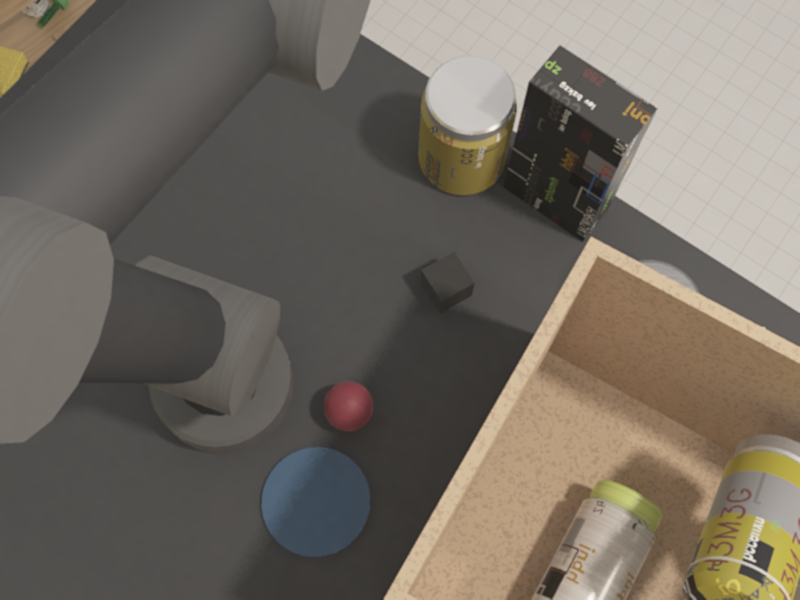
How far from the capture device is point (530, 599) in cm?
78.7

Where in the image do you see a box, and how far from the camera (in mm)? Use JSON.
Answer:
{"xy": [575, 142], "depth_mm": 762}

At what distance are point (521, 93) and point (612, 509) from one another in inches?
52.44

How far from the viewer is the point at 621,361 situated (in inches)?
30.84

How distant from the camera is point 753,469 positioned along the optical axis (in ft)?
2.20

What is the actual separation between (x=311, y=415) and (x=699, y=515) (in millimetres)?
323

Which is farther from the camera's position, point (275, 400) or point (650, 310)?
point (275, 400)

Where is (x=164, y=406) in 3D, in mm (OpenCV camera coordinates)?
(-186, 84, 802)

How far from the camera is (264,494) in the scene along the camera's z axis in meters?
0.81

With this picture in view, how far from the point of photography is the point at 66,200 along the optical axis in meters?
0.38

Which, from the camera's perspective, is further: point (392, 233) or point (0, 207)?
point (392, 233)

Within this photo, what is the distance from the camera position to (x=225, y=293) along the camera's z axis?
683 mm

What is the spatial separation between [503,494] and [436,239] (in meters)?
0.23

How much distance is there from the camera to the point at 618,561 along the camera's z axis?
0.74 metres

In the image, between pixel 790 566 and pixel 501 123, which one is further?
pixel 501 123

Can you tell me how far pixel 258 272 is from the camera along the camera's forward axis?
34.52 inches

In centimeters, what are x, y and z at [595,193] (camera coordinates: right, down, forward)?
(15.5, -8.5, 80.4)

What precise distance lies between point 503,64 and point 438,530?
1.52 meters
